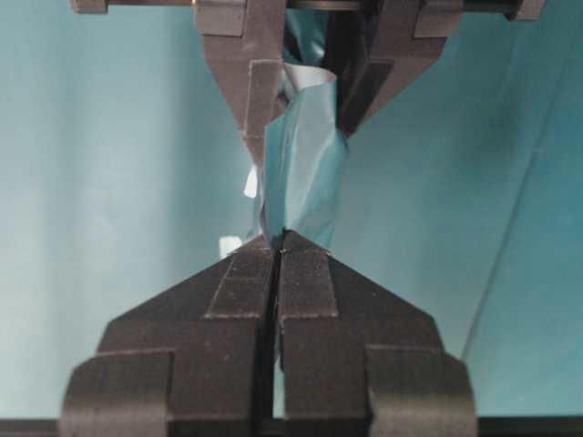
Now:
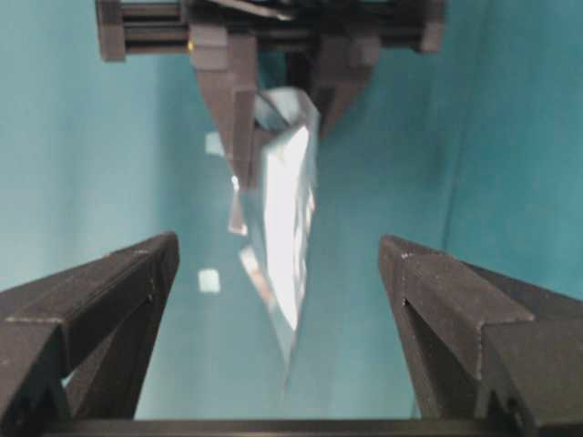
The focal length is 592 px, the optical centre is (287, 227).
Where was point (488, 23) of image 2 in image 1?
out of view
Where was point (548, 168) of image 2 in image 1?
out of view
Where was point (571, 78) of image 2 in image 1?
out of view
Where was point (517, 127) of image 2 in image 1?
out of view
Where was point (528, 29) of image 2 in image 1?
out of view
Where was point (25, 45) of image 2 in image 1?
out of view
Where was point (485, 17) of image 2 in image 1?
out of view
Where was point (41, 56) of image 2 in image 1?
out of view
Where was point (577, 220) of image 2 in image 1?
out of view
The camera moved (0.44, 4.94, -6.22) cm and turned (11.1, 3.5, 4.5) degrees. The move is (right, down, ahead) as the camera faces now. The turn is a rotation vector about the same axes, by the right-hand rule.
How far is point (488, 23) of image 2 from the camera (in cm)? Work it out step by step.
In image 1: out of view, so can't triangulate
Depth by eye ≈ 34.4 cm
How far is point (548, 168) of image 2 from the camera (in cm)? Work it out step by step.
In image 1: out of view, so can't triangulate
Depth by eye ≈ 38.4 cm
